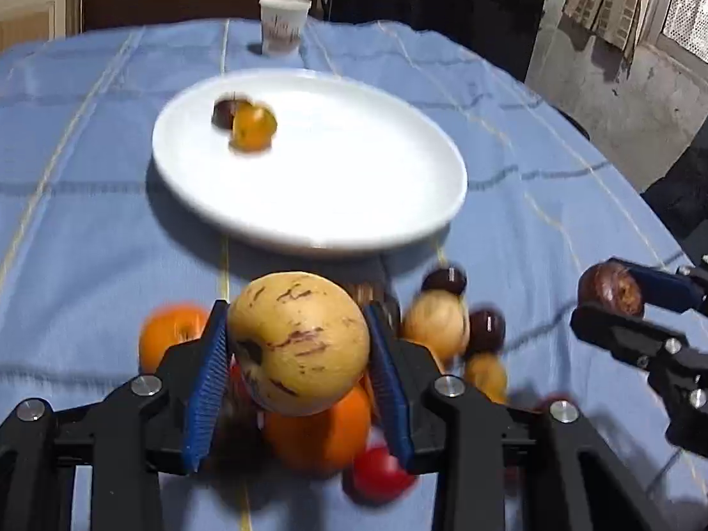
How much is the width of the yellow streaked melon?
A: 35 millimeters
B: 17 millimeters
A
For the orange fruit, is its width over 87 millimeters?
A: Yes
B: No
B
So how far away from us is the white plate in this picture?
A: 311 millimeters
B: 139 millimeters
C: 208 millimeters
A
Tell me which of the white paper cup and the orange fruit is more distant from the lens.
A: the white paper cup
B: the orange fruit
A
